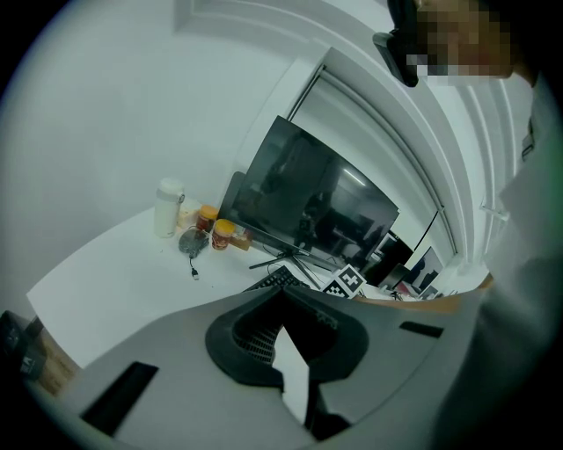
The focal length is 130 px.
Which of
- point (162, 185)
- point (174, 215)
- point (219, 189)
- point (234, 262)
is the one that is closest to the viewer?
point (162, 185)

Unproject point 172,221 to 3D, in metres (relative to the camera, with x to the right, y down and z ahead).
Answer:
(-0.319, -0.006, 0.331)

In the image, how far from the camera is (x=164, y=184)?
27.4cm

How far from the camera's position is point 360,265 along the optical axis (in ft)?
1.845

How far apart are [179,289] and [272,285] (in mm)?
248

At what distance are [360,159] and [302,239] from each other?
0.692 m

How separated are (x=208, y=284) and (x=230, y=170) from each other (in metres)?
0.460

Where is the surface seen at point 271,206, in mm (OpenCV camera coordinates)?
(-30, -55, 425)

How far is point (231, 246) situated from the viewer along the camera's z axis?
1.604 feet

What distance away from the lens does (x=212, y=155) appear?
0.510 meters

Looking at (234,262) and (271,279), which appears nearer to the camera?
(271,279)

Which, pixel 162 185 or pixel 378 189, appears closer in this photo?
pixel 162 185

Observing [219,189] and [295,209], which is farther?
[219,189]

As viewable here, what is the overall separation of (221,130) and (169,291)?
23.84 inches

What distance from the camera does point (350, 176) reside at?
41.0cm

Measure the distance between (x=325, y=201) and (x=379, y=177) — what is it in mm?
703

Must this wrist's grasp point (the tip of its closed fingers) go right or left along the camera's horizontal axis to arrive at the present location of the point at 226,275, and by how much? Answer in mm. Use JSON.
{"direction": "left", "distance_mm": 168}

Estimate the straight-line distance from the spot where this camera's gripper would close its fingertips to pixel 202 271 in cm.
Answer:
32.5

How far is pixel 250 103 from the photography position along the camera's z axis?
44.0 centimetres

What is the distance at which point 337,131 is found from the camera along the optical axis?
2.182ft

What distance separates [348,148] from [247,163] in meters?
0.623

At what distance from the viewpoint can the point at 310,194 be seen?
0.421 meters

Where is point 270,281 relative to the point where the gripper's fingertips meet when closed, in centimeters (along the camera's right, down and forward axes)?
(-3.9, 12.3, 27.4)

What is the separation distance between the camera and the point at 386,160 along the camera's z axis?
74.8 centimetres

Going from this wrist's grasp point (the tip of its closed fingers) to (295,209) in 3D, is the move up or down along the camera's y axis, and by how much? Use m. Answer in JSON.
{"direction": "up", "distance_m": 0.101}

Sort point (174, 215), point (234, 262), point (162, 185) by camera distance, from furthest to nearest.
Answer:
point (234, 262)
point (174, 215)
point (162, 185)

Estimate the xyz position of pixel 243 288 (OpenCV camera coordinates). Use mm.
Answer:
(-108, 188, 355)
